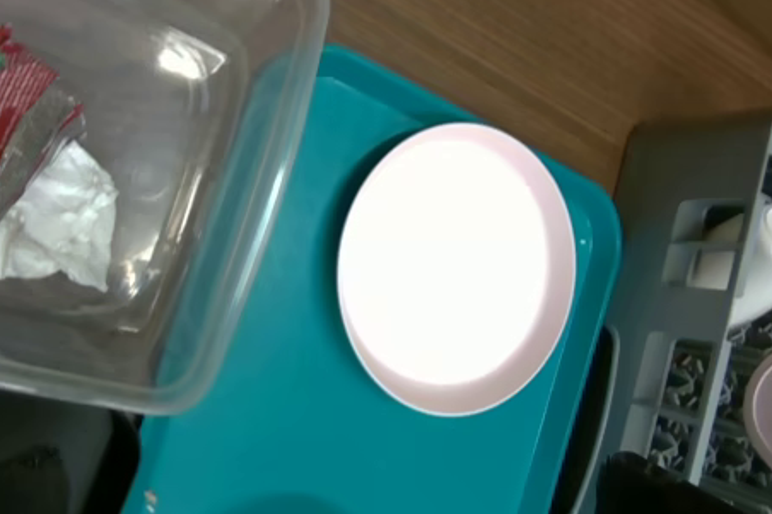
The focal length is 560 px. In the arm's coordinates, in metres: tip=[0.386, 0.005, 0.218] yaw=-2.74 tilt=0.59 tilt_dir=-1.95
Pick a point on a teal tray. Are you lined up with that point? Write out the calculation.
Teal tray: pixel (304, 477)
Going straight down, the gripper lands at: (189, 347)
Error right in the picture ≈ 0.088 m
Error up in the picture ≈ -0.105 m
Picture right, in the arm's axes = (cos(yaw), sin(yaw)) = (cos(-2.74), sin(-2.74)) = (-0.920, -0.391)
Picture up, in the arm's axes = (-sin(yaw), cos(yaw)) = (0.391, -0.920)
Move = error right · picture right + error up · picture up = 0.088 · (-0.920, -0.391) + (-0.105) · (0.391, -0.920) = (-0.122, 0.062) m
New position = tip + move = (0.386, 0.005) + (-0.122, 0.062) = (0.264, 0.067) m
Length of the move = √((-0.122)² + 0.062²) = 0.137 m
Lined up (within 0.02 m)? 0.137 ≥ 0.02, so no
